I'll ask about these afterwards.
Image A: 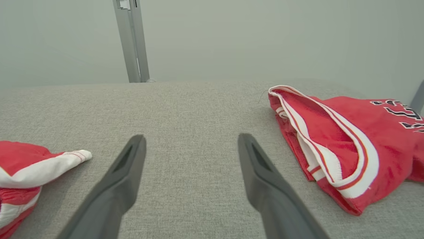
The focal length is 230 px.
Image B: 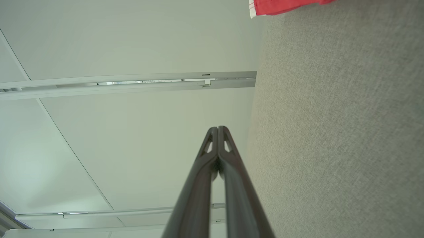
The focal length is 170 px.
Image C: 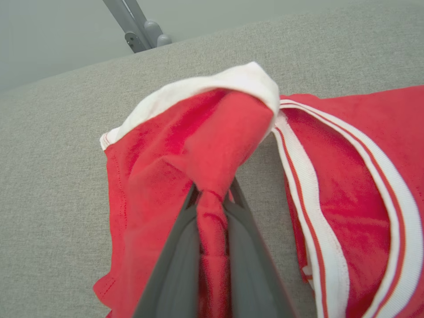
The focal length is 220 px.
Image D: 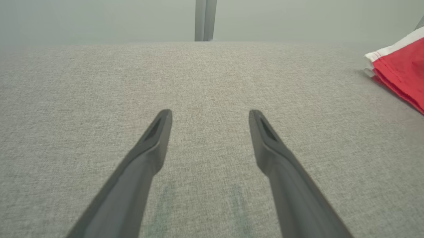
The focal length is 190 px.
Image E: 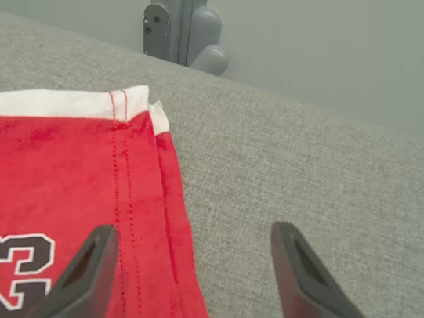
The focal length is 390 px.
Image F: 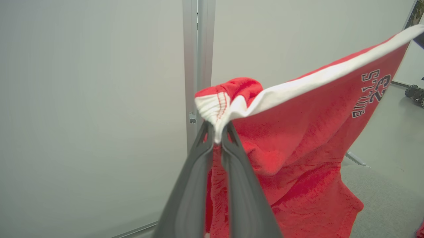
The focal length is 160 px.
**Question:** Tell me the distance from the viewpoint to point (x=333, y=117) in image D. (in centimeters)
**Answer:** 20.7 cm

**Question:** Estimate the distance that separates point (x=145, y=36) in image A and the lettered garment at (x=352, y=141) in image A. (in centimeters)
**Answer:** 55.8 cm

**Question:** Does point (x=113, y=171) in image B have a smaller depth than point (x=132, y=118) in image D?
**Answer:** No

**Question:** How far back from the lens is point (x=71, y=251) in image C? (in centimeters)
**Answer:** 18.2 cm

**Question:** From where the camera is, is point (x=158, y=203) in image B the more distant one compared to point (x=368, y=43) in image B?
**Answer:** Yes

